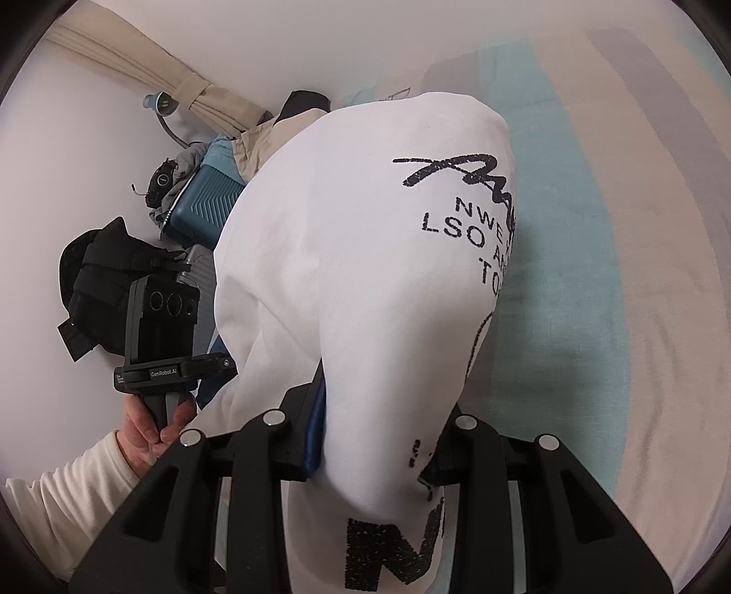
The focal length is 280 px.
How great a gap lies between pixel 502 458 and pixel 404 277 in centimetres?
5.8

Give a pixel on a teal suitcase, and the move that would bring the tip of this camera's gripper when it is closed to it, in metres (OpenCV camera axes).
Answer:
(205,206), offset (-0.536, -0.329, 0.625)

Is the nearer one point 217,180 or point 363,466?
point 363,466

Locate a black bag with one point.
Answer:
(100,274)

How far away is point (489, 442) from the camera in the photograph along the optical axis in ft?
0.225

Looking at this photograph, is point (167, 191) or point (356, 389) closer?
point (356, 389)

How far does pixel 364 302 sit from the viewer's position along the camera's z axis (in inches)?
3.08

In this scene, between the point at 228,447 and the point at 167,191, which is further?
the point at 167,191

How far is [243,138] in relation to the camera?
784 mm

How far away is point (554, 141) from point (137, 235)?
1.221 m

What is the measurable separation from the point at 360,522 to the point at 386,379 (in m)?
0.049

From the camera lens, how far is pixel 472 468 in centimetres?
6.0

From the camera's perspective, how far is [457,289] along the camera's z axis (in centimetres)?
7.6

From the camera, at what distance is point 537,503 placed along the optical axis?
0.169ft

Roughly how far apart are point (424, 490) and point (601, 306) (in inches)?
10.23

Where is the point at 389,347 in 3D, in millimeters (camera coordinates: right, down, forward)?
(5, 13, 74)

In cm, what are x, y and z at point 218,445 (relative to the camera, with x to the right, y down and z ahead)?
(-4.8, 4.6, 6.9)

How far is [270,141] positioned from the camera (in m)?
0.725

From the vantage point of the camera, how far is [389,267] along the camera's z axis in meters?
0.078
